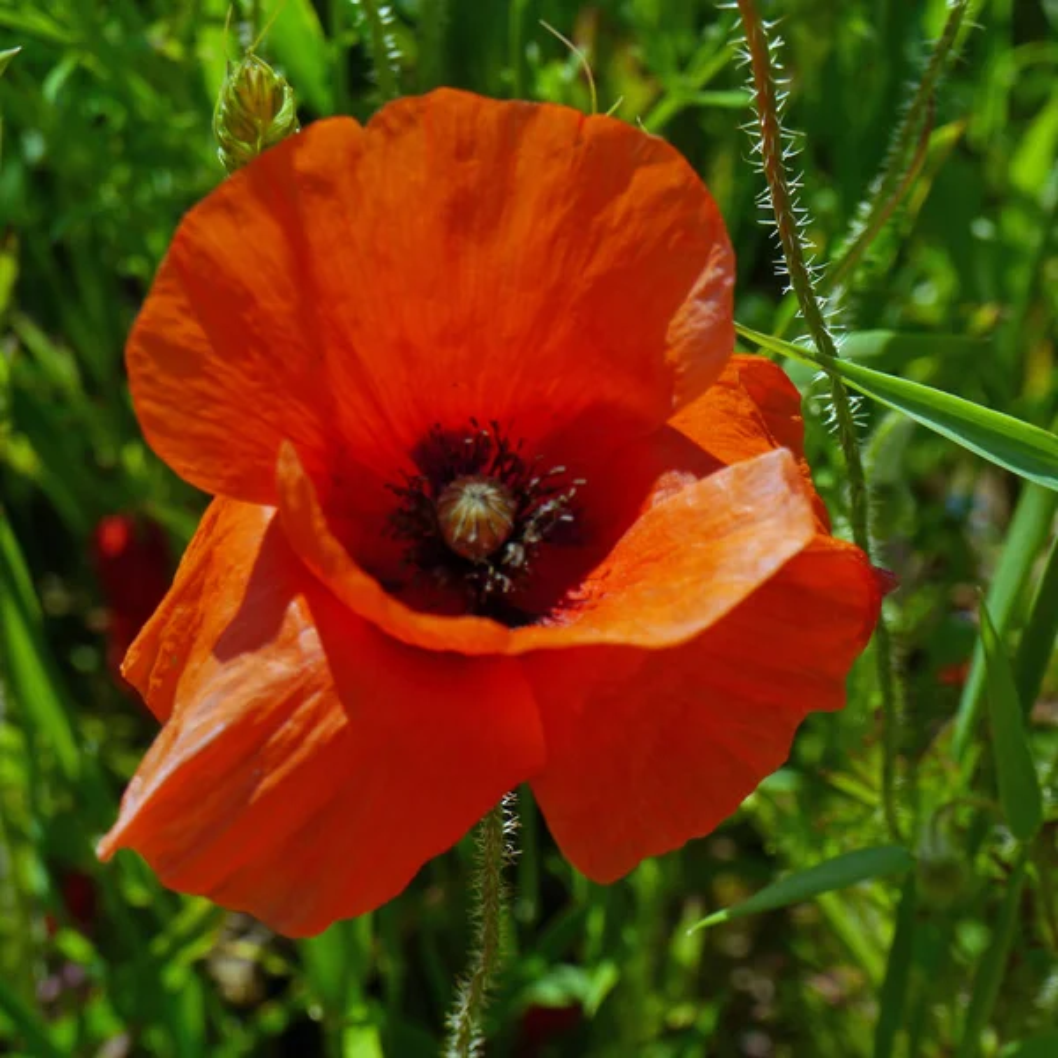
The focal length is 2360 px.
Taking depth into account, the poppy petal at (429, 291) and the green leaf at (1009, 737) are 7.1 cm apart.
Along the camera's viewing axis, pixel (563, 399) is 22.7 cm out.
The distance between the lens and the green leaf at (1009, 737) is 22.8 cm.
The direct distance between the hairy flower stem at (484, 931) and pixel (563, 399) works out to 5.1 cm.
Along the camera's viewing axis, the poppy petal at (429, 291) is 21.4 cm out.
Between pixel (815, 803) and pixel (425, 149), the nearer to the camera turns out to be pixel (425, 149).
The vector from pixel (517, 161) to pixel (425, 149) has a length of 0.8 cm.
